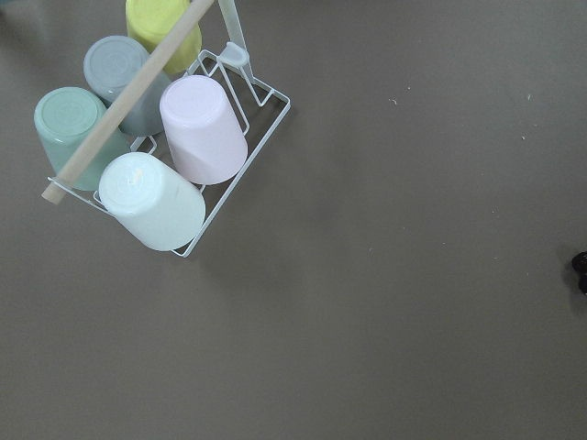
I want the one farther from the camera, pixel <552, 382> or pixel <73, 35>. Reply in plain English.
Comparing pixel <73, 35> and pixel <552, 382>, the more distant object is pixel <73, 35>.
